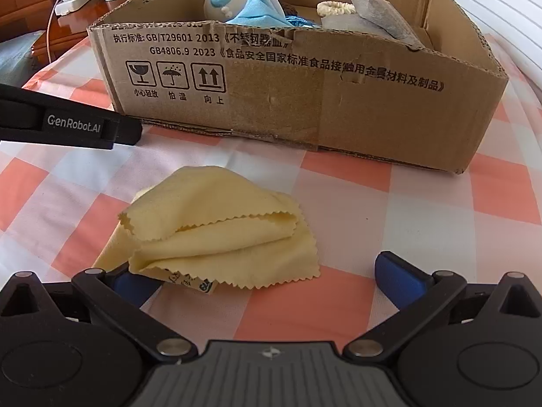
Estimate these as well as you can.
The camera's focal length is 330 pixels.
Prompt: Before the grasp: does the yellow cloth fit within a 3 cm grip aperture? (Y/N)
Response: N

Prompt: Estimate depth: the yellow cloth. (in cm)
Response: From where the picture was taken, the yellow cloth is about 11.9 cm away.

